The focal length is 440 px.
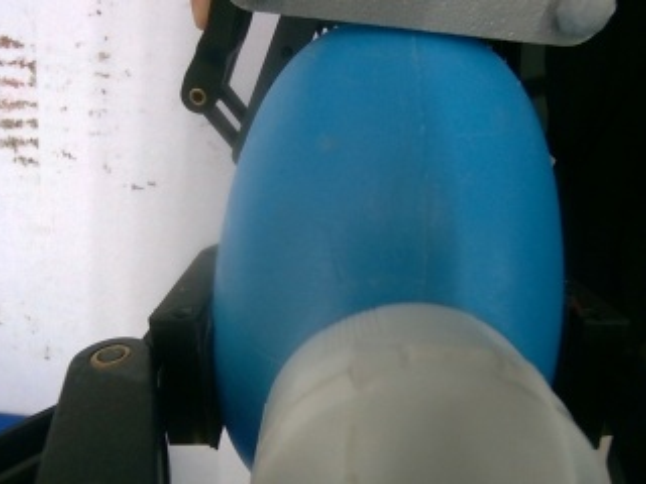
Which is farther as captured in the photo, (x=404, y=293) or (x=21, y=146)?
(x=21, y=146)

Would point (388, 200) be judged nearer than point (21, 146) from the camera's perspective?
Yes

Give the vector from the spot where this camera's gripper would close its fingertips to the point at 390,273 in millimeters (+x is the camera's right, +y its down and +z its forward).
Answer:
(1, -3, -45)

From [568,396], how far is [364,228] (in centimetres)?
5.1

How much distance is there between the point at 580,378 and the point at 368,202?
5.1cm

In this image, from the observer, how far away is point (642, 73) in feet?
1.23

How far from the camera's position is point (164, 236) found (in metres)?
0.30

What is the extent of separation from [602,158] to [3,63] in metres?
0.47

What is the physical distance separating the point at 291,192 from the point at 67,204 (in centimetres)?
27.1

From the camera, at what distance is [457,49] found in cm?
7.9

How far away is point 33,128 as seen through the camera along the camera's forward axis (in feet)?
0.90

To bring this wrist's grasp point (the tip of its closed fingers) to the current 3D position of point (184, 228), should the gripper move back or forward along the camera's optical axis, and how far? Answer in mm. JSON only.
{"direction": "forward", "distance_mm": 184}

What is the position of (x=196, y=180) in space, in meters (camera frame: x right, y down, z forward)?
(-0.083, -0.041, 0.290)

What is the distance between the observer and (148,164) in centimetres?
28.4

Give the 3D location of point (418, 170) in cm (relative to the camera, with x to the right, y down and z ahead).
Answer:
(1.5, -1.1, 7.0)

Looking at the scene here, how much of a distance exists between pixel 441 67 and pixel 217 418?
0.08 meters

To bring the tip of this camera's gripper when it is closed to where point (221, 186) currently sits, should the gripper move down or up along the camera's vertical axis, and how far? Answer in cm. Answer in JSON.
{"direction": "up", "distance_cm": 4.5}

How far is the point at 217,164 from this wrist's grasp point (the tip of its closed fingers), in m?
0.20

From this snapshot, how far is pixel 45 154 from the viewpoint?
27.9 centimetres

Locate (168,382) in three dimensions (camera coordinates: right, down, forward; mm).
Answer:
(-28, 25, 78)

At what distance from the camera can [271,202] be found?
74 mm

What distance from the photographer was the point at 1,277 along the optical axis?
0.30 meters

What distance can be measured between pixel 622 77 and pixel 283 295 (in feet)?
1.45

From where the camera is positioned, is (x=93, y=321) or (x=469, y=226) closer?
(x=469, y=226)

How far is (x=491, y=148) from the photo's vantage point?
2.91 inches
